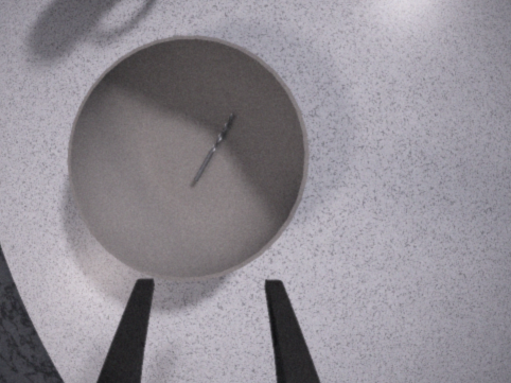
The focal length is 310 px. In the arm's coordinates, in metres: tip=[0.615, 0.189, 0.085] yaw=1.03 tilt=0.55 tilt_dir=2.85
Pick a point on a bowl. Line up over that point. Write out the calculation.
Bowl: at (163, 151)
Where the gripper would land: (227, 242)
Offset right in the picture ≈ -0.055 m
Offset up in the picture ≈ 0.071 m
Picture right, in the arm's axes = (cos(yaw), sin(yaw)) = (cos(1.03), sin(1.03)) = (0.515, 0.857)
Picture up, in the arm's axes = (-sin(yaw), cos(yaw)) = (-0.857, 0.515)
Move = offset right × picture right + offset up × picture up = -0.055 × (0.515, 0.857) + 0.071 × (-0.857, 0.515) = (-0.089, -0.011) m
Target = tip + move = (0.615, 0.189) + (-0.089, -0.011) = (0.526, 0.178) m
Distance to move = √((-0.089)² + (-0.011)²) = 0.090 m
Lined up before the move (within 0.02 m)? 0.090 ≥ 0.02, so no
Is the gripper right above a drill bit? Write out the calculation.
Drill bit: at (212, 150)
Where the gripper would land: (227, 242)
Offset right in the picture ≈ -0.014 m
Offset up in the picture ≈ 0.071 m
Picture right, in the arm's axes = (cos(yaw), sin(yaw)) = (cos(1.03), sin(1.03)) = (0.515, 0.857)
Picture up, in the arm's axes = (-sin(yaw), cos(yaw)) = (-0.857, 0.515)
Move = offset right × picture right + offset up × picture up = -0.014 × (0.515, 0.857) + 0.071 × (-0.857, 0.515) = (-0.068, 0.025) m
Target = tip + move = (0.615, 0.189) + (-0.068, 0.025) = (0.547, 0.214) m
Distance to move = √((-0.068)² + 0.025²) = 0.072 m
Lined up (within 0.02 m)? 0.072 ≥ 0.02, so no
